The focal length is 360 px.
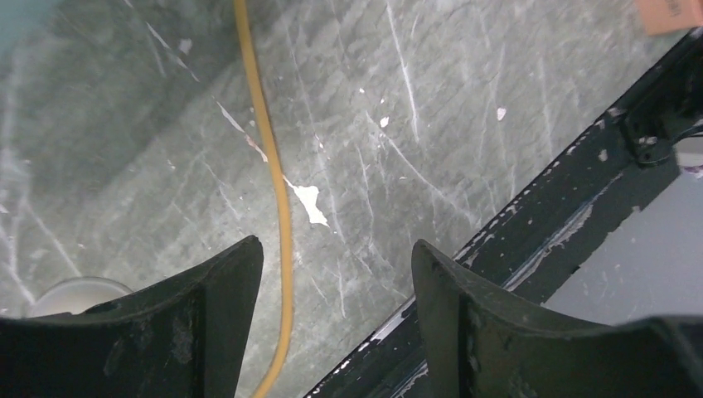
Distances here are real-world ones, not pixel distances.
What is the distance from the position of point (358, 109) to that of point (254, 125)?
0.248 feet

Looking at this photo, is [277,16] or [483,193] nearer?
[277,16]

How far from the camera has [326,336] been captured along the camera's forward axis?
29.5cm

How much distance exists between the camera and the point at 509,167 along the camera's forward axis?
12.42 inches

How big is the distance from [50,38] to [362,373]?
0.323m

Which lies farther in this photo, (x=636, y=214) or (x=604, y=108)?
(x=636, y=214)

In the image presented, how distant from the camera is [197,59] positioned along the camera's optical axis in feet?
0.733

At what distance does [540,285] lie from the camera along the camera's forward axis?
351mm

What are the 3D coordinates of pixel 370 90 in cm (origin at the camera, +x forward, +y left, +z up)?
(26.2, -1.4, 8.1)

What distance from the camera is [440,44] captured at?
271 millimetres

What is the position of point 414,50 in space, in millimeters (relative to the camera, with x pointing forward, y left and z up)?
(266, -48, 112)

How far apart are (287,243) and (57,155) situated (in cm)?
15.1

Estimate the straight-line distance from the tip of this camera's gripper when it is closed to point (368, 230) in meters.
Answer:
0.139

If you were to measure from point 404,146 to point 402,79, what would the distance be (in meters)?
0.050

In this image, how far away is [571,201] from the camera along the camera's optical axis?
345mm

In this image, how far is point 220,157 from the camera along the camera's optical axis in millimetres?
240

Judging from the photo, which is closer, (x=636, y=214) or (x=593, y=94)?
(x=593, y=94)

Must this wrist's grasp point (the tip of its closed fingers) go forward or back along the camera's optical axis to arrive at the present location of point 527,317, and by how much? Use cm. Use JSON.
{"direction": "back", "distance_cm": 8.0}

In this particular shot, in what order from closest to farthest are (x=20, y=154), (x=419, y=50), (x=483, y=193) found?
1. (x=20, y=154)
2. (x=419, y=50)
3. (x=483, y=193)

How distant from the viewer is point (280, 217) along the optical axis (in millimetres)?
262

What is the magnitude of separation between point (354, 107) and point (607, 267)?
32.7 cm

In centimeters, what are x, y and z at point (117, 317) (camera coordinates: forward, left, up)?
(6.6, 4.3, -2.2)

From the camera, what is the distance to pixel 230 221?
0.825 feet

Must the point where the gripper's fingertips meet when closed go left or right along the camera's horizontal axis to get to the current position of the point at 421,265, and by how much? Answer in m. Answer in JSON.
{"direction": "right", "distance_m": 0.031}

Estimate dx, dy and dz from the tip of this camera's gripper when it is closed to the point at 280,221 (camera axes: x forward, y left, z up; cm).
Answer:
(11.3, 4.5, 0.2)

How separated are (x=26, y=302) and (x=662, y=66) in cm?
55.7

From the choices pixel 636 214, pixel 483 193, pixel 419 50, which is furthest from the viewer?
pixel 636 214
